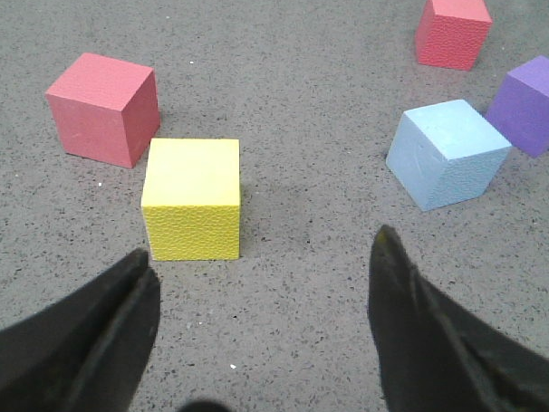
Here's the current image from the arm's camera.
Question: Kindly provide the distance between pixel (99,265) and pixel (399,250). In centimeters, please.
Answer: Approx. 25.4 centimetres

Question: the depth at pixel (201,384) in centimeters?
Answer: Approx. 26.3 centimetres

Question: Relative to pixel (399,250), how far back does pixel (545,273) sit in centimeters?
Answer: Approx. 22.6 centimetres

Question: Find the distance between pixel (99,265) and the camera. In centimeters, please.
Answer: Approx. 30.8 centimetres

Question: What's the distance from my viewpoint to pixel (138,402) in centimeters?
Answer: Approx. 25.4 centimetres

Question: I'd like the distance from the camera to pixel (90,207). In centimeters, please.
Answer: Approx. 34.0 centimetres

